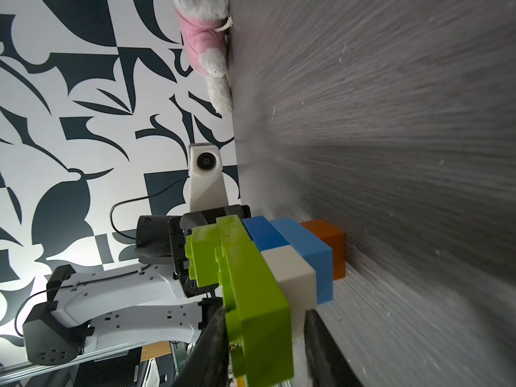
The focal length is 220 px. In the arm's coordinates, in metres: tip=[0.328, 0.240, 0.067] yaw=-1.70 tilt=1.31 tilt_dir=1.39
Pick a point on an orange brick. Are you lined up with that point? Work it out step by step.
Orange brick: pixel (332, 236)
Where the gripper would land if it went straight down: (392, 294)
Gap right in the image ≈ -0.044 m
Gap up in the image ≈ 0.005 m
Image right, in the arm's axes = (cos(yaw), sin(yaw)) = (cos(-1.70), sin(-1.70)) = (-0.129, -0.992)
Image up, in the arm's axes = (-sin(yaw), cos(yaw)) = (0.992, -0.129)
Move = gap right × image right + gap up × image up = -0.044 × (-0.129, -0.992) + 0.005 × (0.992, -0.129) = (0.011, 0.043) m
New position = tip + move = (0.328, 0.240) + (0.011, 0.043) = (0.339, 0.283) m
Distance to move = √(0.011² + 0.043²) = 0.044 m
Lined up (within 0.02 m)? 0.044 ≥ 0.02, so no
